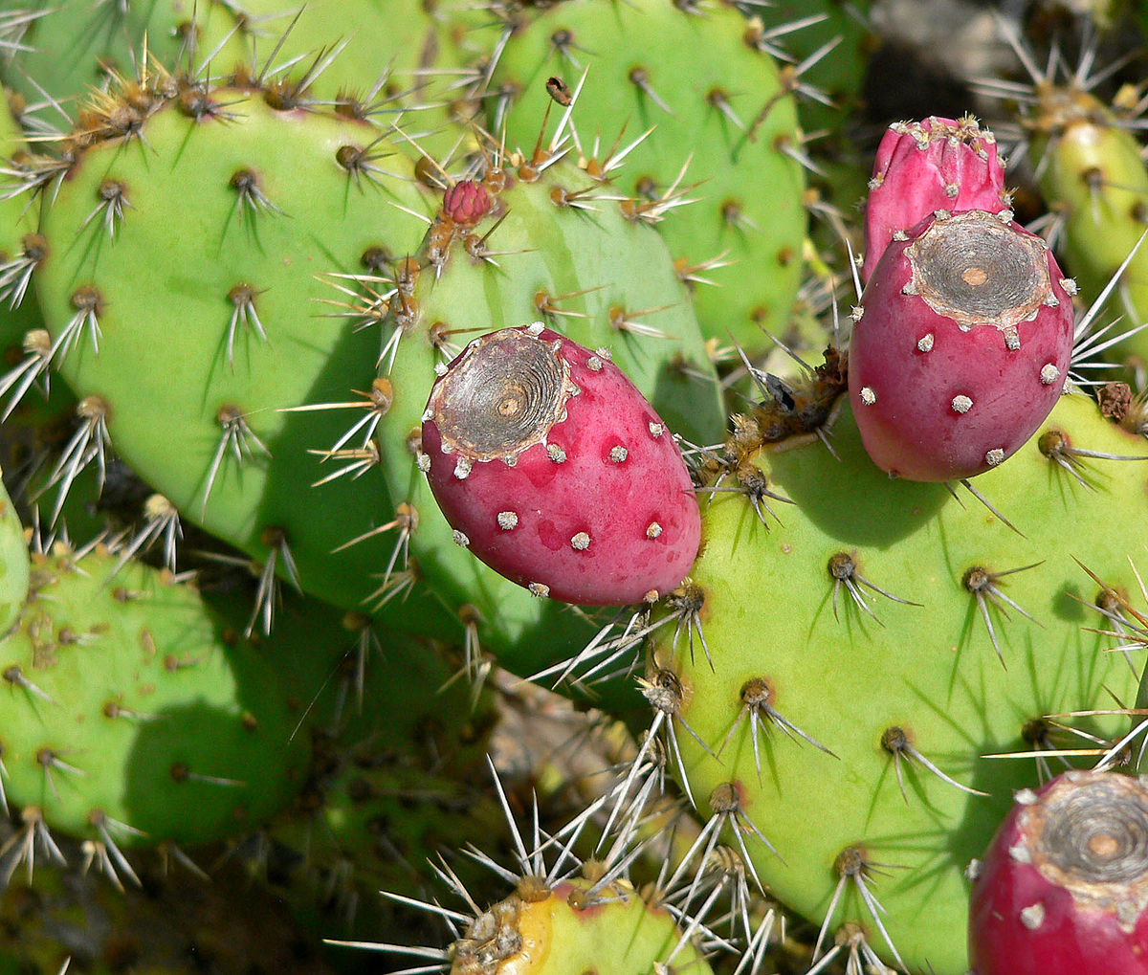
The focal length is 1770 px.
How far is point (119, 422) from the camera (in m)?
0.426
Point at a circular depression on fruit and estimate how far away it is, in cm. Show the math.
Position in the image: (980, 271)
Edges: (906, 248), (1051, 293)
Size in the image = √((1051 - 906)² + (293 - 248)²) = 152 px
Real size ≈ 2.6 cm
Distance = focal length · real size / size in the image = 1770 · 2.6 / 152 = 30.3 cm
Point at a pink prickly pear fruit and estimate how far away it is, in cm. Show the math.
Position in the image: (558, 470)
Edges: (452, 362), (673, 587)
Size in the image = √((673 - 452)² + (587 - 362)²) = 315 px
Real size ≈ 5.4 cm
Distance = focal length · real size / size in the image = 1770 · 5.4 / 315 = 30.3 cm
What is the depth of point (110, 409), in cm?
42.5
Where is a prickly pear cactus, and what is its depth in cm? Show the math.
Position in the image: (231, 317)
Edges: (182, 83), (292, 584)
Size in the image = √((292 - 182)² + (584 - 83)²) = 513 px
Real size ≈ 12.1 cm
Distance = focal length · real size / size in the image = 1770 · 12.1 / 513 = 41.7 cm
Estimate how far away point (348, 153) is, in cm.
40.4
